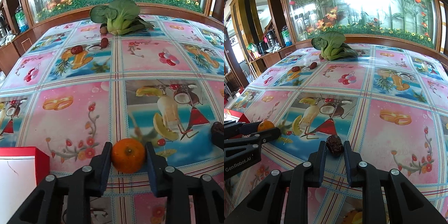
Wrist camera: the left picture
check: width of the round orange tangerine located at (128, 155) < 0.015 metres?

No

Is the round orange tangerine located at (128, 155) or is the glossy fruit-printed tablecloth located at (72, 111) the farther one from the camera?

My answer is the glossy fruit-printed tablecloth.

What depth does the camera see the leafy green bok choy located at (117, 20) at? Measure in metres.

Close to 0.232 metres.

